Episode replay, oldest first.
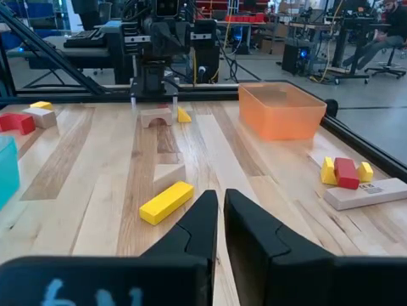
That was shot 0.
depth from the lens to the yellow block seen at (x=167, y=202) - 33.0 cm.
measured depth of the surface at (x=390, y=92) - 358.3 cm.
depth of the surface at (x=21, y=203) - 33.9 cm.
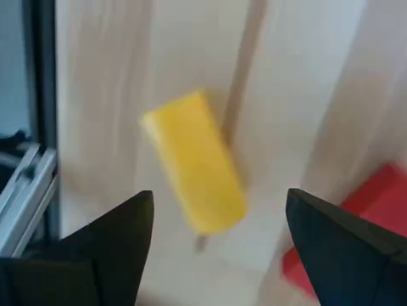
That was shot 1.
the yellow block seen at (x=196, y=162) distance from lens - 12.9 cm.
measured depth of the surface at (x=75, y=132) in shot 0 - 53.7 cm.
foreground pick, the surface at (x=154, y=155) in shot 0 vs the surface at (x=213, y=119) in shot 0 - The surface at (x=154, y=155) in shot 0.
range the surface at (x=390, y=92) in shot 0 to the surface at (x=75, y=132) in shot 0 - 409.8 cm.
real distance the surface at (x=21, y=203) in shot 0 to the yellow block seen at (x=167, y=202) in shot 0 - 18.7 cm.
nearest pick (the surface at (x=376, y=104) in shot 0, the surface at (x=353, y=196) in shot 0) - The surface at (x=353, y=196) in shot 0.
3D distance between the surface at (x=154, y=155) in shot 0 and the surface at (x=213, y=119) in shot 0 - 20.9 cm.
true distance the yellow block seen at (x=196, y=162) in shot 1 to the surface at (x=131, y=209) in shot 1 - 5.0 cm.
